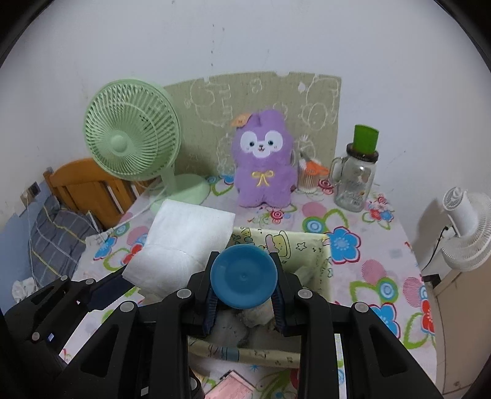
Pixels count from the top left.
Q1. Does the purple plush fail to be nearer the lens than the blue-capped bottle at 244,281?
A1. Yes.

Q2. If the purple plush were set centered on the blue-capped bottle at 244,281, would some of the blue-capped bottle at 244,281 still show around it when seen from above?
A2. No.

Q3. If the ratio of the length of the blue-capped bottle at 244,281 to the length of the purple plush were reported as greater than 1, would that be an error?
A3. Yes.

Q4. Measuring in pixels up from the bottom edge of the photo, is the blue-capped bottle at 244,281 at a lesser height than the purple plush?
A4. Yes.

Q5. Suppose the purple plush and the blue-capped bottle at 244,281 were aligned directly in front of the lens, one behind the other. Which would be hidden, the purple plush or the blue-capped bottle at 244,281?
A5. The purple plush.

